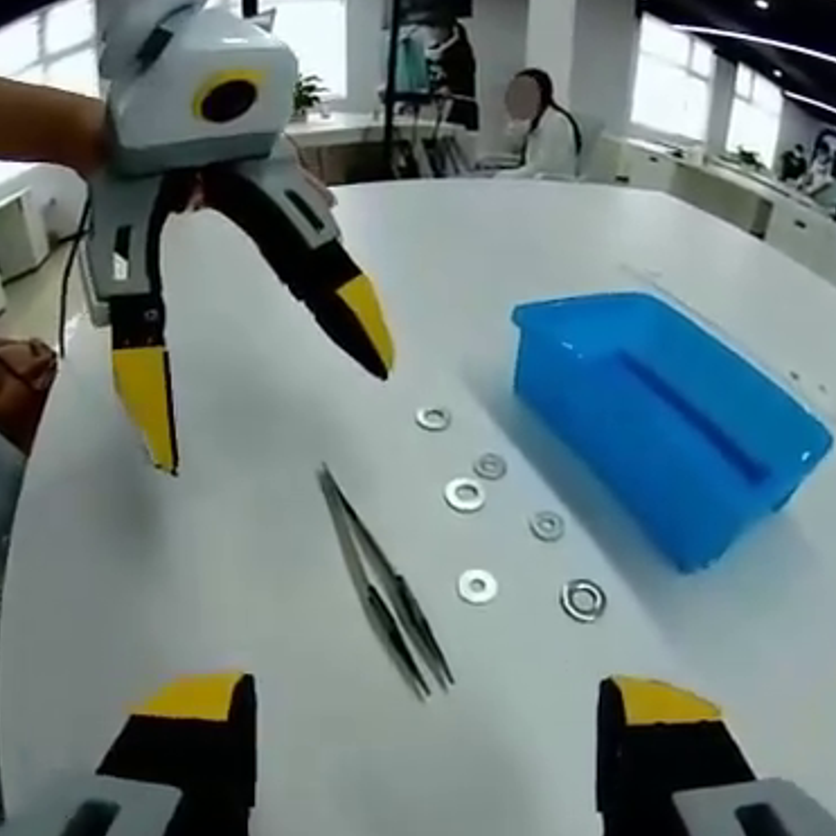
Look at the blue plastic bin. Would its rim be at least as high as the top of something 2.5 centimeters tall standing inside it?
yes
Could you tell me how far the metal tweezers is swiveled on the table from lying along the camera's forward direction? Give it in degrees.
around 30 degrees
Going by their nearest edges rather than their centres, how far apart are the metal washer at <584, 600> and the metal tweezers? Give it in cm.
around 5.1 centimeters
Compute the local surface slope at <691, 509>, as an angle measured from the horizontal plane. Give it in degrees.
around 89 degrees
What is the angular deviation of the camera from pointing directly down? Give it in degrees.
around 50 degrees
